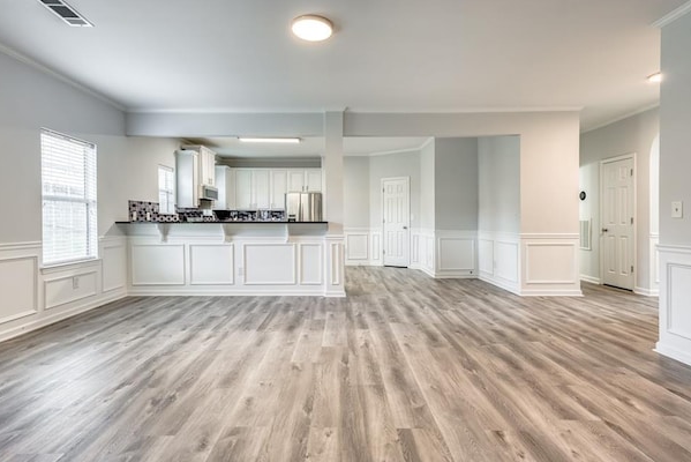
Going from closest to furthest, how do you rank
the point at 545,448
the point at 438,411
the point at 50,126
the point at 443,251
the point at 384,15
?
1. the point at 545,448
2. the point at 438,411
3. the point at 384,15
4. the point at 50,126
5. the point at 443,251

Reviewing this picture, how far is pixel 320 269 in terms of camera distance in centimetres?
491

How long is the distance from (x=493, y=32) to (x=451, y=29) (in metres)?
0.35

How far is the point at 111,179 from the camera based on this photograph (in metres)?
4.51

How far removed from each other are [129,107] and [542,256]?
602 cm

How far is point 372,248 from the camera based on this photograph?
8.45 m

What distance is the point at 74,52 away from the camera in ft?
10.2

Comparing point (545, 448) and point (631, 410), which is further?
point (631, 410)

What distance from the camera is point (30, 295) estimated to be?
334 cm

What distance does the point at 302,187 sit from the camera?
8360 mm

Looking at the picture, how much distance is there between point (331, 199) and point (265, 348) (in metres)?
2.39

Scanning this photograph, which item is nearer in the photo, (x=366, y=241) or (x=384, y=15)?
(x=384, y=15)

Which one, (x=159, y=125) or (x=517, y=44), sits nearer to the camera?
(x=517, y=44)

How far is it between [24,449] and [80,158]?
3457mm

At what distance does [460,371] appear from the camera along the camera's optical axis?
240cm

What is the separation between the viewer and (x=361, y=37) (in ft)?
9.26

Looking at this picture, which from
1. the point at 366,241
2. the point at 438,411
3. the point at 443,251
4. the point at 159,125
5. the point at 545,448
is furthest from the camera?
the point at 366,241

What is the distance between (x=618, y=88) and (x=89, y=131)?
627 centimetres

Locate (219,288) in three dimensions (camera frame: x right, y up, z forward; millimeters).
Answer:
(-1791, -814, 4933)

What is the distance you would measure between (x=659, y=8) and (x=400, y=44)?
1.87 m

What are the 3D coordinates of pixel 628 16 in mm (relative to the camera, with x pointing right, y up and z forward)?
(2131, 1613, 2564)

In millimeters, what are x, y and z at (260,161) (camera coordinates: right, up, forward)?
(-2079, 1702, 8403)

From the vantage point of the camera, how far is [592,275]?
590 cm
